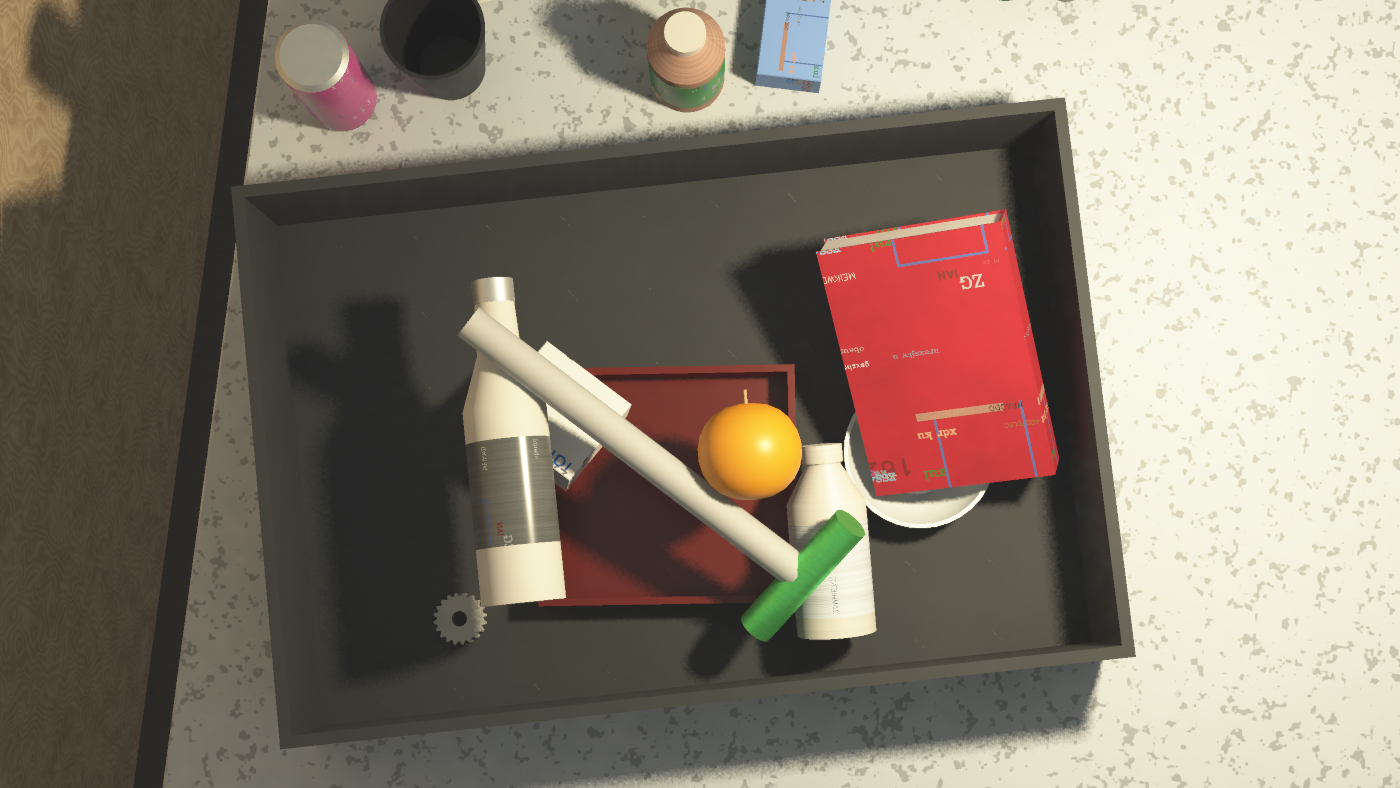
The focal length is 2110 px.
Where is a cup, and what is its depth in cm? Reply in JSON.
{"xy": [436, 44], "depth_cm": 163.6}
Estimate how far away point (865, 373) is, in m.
1.53
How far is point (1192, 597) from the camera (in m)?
1.59
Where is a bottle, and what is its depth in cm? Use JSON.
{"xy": [510, 474], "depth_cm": 146.9}
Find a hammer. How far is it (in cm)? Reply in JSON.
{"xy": [677, 480], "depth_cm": 148.5}
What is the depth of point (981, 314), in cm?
148.9
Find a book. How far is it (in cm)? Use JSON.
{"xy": [939, 354], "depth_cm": 151.0}
